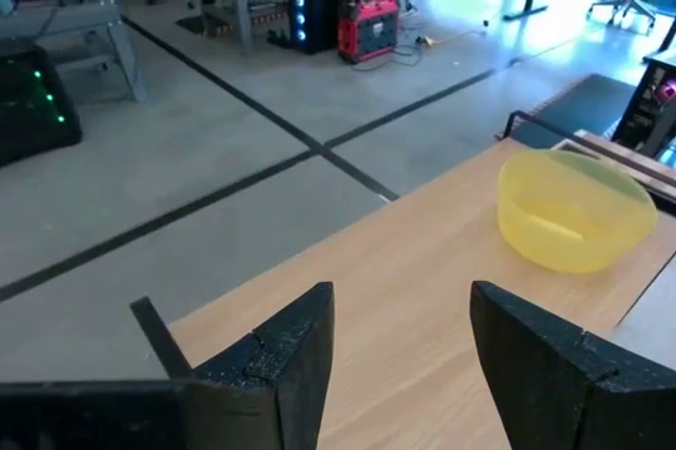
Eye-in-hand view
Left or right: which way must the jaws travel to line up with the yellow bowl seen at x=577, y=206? Right.
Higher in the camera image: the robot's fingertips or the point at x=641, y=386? The robot's fingertips.
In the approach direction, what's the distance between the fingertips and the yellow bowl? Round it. 26 centimetres.
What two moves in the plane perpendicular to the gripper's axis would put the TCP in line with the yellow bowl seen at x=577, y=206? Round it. Right 18 centimetres, down 5 centimetres.
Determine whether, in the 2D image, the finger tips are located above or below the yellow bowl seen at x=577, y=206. Below.
